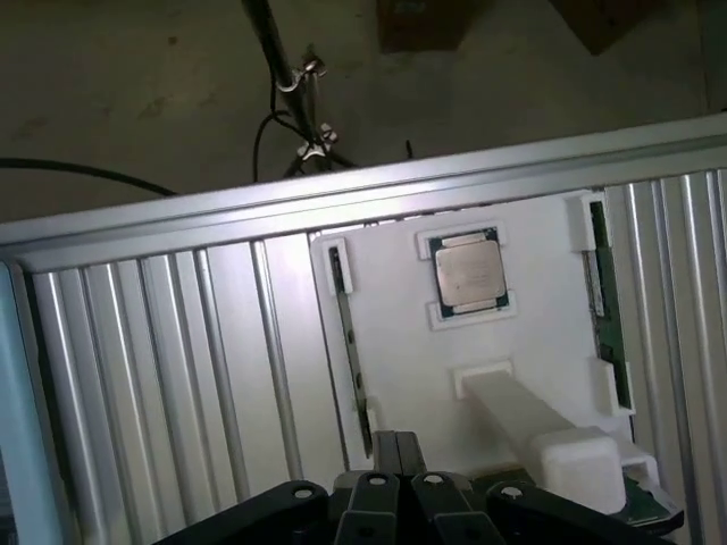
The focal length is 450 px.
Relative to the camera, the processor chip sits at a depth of 11.4 inches.
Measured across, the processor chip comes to 1.7 inches.
